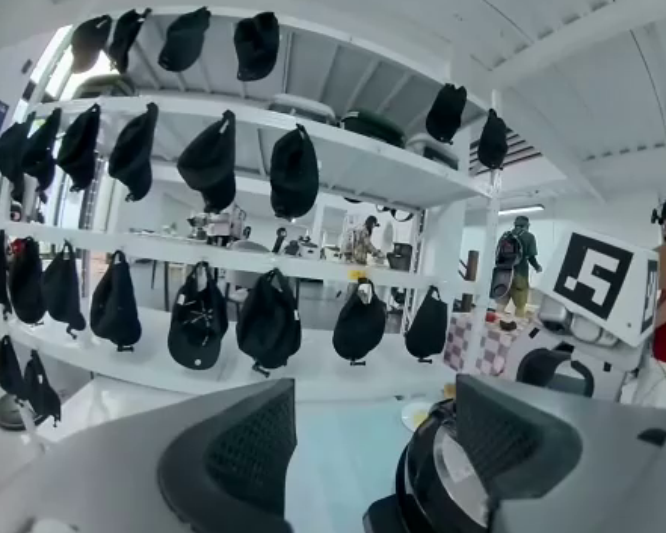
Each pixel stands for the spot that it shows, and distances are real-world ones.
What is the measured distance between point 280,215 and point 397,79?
817 millimetres

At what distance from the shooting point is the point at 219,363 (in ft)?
2.385

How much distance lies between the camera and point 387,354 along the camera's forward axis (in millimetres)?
1030

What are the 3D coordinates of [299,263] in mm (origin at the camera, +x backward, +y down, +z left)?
(-658, -9, 96)

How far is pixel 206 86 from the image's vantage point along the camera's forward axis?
101.6cm

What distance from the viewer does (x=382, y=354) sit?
102.5 centimetres

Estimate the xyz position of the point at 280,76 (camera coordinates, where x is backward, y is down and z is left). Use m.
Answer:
(-0.914, -0.901, 0.285)

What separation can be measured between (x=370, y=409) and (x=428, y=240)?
1.079 meters

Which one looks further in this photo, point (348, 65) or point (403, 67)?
point (348, 65)

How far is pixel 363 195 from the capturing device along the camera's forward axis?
1296 millimetres

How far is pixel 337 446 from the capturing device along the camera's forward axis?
0.420 m

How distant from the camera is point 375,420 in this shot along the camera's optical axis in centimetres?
51.3

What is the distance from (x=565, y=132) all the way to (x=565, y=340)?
325.4 cm

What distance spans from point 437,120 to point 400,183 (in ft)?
1.028

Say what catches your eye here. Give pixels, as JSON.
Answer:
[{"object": "cooker", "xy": [417, 509]}]

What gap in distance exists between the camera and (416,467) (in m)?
0.173

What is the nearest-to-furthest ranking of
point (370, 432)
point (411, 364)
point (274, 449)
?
point (274, 449) → point (370, 432) → point (411, 364)

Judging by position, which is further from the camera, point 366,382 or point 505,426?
point 366,382
